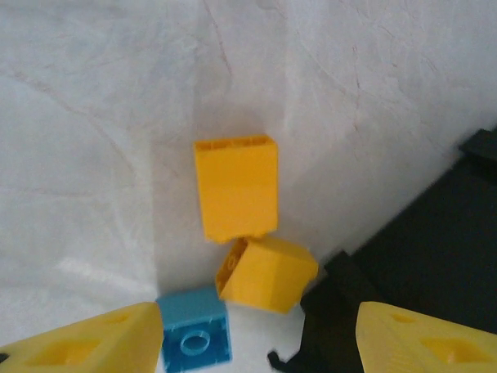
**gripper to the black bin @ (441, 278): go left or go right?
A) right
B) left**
A

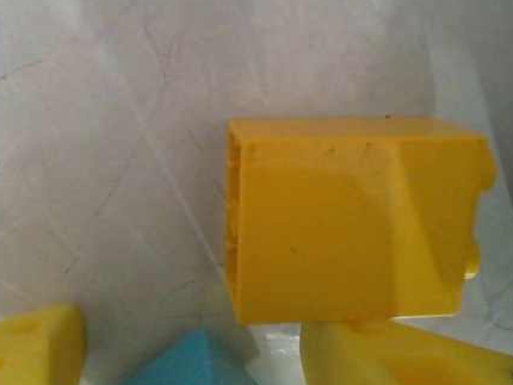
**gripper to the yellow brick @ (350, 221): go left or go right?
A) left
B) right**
B

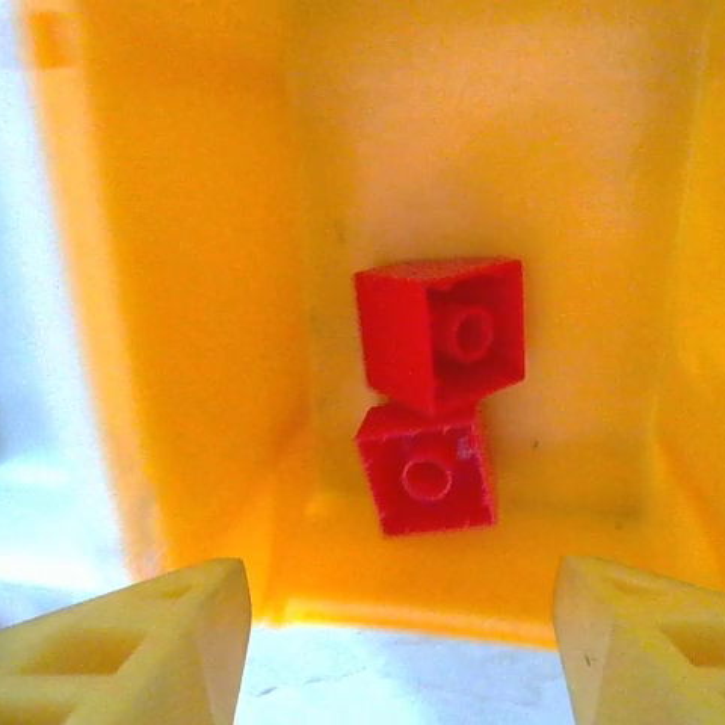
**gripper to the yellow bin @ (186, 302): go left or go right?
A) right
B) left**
B

